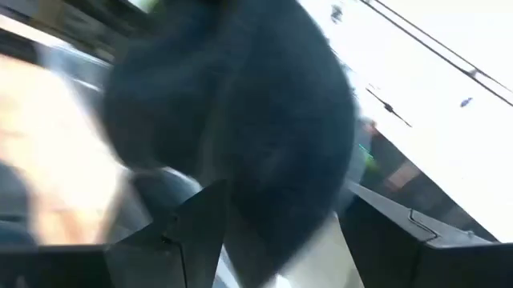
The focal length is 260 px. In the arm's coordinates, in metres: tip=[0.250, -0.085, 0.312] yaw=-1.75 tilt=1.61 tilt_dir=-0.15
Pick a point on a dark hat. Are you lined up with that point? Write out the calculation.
Dark hat: pixel (249, 137)
Going straight down, the gripper lands at: (286, 188)
Offset right in the image ≈ -0.024 m
Offset up in the image ≈ 0.011 m
Image right, in the arm's axes = (cos(yaw), sin(yaw)) = (cos(-1.75), sin(-1.75)) = (-0.178, -0.984)
Image up, in the arm's axes = (-sin(yaw), cos(yaw)) = (0.984, -0.178)
Move = offset right * image right + offset up * image up = -0.024 * (-0.178, -0.984) + 0.011 * (0.984, -0.178) = (0.015, 0.022) m
Goal = tip + move = (0.250, -0.085) + (0.015, 0.022) = (0.265, -0.063) m
Distance to move = sqrt(0.015^2 + 0.022^2) = 0.027 m
Lined up (within 0.02 m)? 0.027 >= 0.02, so no
